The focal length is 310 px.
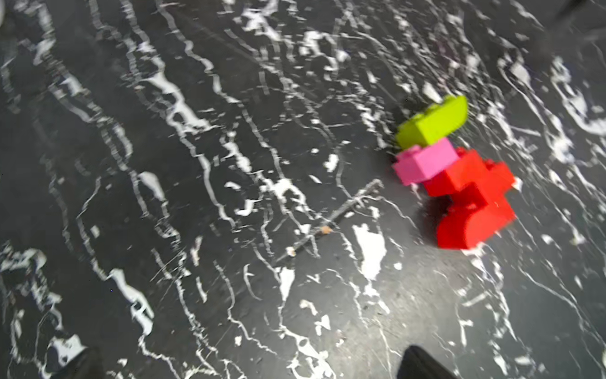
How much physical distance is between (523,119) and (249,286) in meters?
0.286

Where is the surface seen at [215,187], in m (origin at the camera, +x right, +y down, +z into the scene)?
(-0.072, -0.001, 0.238)

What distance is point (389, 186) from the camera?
276mm

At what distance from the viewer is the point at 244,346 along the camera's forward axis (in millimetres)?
228

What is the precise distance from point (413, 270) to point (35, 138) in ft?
1.051

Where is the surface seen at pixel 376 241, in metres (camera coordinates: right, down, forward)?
(0.058, 0.040, 0.266)

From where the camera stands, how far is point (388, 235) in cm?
26.9

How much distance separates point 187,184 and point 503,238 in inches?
10.74

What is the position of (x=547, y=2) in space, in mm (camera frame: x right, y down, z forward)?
(234, -172, 344)

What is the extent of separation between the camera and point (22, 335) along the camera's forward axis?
0.621 feet

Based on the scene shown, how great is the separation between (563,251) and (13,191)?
458 millimetres

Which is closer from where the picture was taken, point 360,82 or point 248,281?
point 248,281

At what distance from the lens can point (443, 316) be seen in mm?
272

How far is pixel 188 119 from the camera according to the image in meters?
0.240

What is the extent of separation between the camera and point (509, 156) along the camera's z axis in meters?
0.308

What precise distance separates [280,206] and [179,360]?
5.27 inches

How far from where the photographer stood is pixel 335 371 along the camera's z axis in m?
0.243

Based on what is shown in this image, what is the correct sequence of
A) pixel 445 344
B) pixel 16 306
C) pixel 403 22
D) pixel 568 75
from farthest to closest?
pixel 568 75 → pixel 403 22 → pixel 445 344 → pixel 16 306

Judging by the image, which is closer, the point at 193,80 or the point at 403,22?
the point at 193,80

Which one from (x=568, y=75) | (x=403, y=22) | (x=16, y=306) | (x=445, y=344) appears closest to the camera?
(x=16, y=306)

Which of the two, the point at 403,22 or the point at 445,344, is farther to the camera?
the point at 403,22

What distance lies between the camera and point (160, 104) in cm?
23.6

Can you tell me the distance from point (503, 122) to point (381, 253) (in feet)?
0.537
